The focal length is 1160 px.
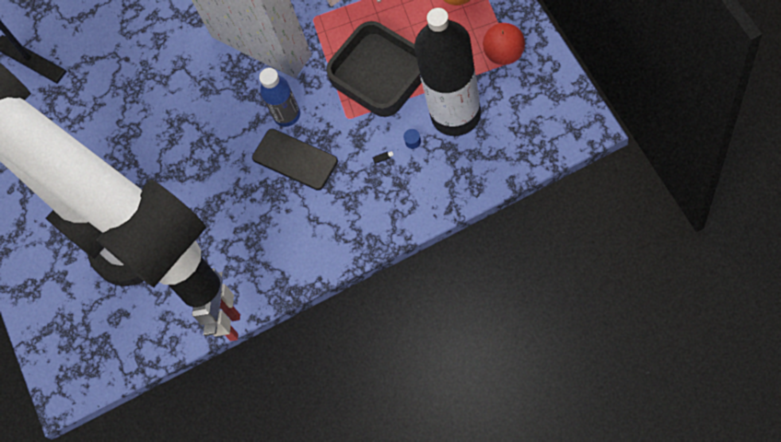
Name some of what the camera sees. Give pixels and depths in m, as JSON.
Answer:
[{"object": "bottle", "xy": [448, 75], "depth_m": 1.784}, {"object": "tray", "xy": [376, 69], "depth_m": 2.047}]

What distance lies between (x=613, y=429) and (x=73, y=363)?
3.694 ft

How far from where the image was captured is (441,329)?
2.551 metres

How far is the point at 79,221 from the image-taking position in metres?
1.772

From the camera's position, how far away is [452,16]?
6.790ft

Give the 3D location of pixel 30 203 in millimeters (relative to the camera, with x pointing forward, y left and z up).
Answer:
(2047, 635, 32)

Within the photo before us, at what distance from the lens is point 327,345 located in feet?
8.442

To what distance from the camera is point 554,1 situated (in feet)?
8.946

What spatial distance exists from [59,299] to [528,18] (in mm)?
946

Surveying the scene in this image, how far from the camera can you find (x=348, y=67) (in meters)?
2.056

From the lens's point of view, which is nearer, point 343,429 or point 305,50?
point 305,50

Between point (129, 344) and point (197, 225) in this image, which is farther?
point (129, 344)

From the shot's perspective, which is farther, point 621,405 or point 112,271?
point 621,405

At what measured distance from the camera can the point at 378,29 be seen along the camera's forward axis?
2049mm

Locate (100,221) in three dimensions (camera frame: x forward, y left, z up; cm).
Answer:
(152.4, 38.1, -0.1)

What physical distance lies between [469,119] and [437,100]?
0.091 metres

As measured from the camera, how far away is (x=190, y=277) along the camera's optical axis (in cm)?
160.0

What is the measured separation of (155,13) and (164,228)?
0.775m
